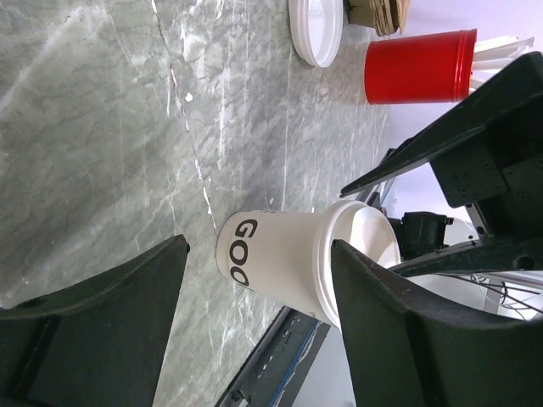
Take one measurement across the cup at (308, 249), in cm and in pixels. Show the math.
Physical size ≈ 7.8 cm
Opposite edges: (283, 305), (327, 208)
Size in the image = √((327 - 283)² + (305 - 208)²) = 107 px
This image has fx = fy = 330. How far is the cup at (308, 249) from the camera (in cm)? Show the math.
Depth = focal length × physical size / size in the image = 330 × 7.8 / 107 = 24.1 cm
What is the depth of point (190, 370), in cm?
26.3
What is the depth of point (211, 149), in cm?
25.2
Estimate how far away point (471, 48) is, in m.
0.466
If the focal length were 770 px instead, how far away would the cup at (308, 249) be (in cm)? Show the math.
Depth = focal length × physical size / size in the image = 770 × 7.8 / 107 = 56.1 cm
